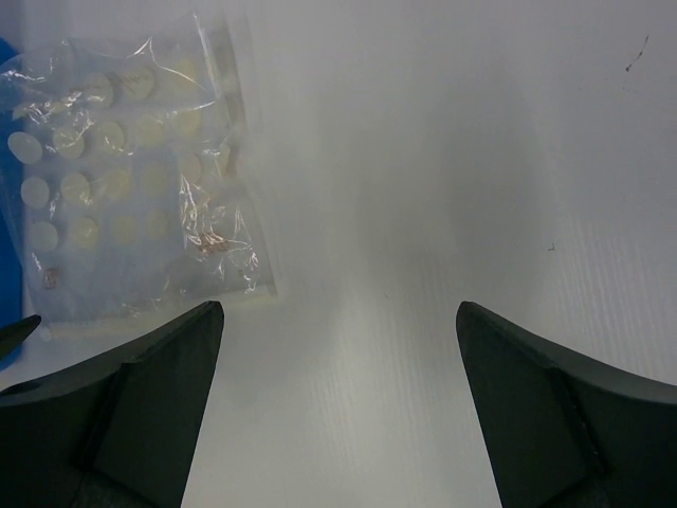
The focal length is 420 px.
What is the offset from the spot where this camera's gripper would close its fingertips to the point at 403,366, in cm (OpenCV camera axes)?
(4.7, 6.1, 15.8)

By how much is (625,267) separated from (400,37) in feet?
0.723

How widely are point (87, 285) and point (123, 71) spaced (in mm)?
203

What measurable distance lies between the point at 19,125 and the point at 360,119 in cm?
35.1

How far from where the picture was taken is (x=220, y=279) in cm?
35.2

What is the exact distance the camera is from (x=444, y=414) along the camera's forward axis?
300 millimetres

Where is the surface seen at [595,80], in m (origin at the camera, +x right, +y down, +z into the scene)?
(0.163, -0.115, 0.264)

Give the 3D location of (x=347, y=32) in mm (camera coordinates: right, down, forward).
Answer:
(4, -171, 312)

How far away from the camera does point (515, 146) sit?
27.9 centimetres

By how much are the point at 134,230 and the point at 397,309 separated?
0.816 feet

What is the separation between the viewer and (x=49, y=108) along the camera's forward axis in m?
0.402

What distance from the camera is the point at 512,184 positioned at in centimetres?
28.1

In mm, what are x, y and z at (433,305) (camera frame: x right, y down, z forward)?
(65, 34, 300)

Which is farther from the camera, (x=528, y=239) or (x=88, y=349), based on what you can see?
(x=88, y=349)

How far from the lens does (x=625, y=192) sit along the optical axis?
261 millimetres

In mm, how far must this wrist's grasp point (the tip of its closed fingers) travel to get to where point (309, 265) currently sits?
180

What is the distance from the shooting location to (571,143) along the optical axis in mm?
269

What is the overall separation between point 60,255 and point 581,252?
0.456 metres

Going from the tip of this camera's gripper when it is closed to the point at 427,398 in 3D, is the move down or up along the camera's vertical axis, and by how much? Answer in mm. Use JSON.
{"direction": "down", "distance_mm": 83}

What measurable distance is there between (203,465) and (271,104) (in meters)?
0.316

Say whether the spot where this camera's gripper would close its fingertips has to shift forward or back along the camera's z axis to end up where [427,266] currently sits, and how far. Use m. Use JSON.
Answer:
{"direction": "forward", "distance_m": 0.151}

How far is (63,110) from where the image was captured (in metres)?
0.397

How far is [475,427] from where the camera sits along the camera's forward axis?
29.4 cm

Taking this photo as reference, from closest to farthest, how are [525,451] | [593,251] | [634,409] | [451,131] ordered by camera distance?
1. [634,409]
2. [525,451]
3. [593,251]
4. [451,131]

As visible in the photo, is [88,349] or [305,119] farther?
[88,349]

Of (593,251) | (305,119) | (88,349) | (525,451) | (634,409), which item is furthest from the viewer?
(88,349)

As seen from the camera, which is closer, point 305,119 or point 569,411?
point 569,411
